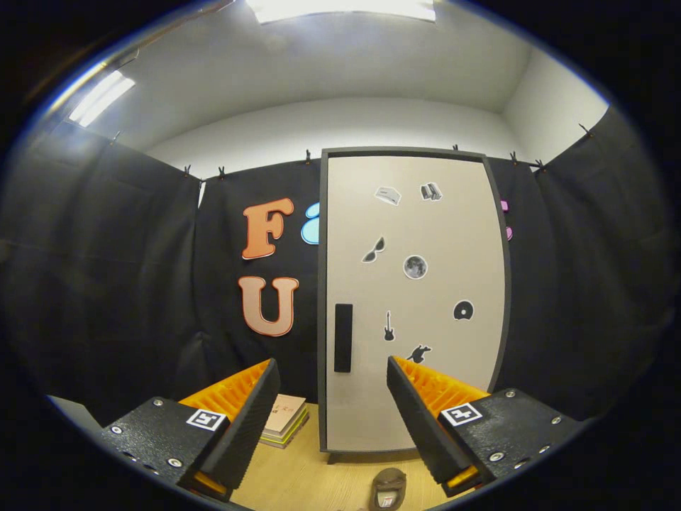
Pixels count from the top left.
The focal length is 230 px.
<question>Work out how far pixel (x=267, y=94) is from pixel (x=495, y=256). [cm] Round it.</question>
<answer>My estimate is 250 cm.</answer>
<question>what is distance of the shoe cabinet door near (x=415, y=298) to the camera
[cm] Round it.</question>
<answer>Depth: 37 cm.</answer>
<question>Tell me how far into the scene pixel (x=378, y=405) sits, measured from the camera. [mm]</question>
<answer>346 mm or so.</answer>
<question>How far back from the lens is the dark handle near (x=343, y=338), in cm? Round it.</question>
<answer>Around 36 cm.</answer>
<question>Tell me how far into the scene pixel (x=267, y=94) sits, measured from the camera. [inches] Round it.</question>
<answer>I'd estimate 67 in.</answer>
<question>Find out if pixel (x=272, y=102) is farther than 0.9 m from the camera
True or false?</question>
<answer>True.</answer>
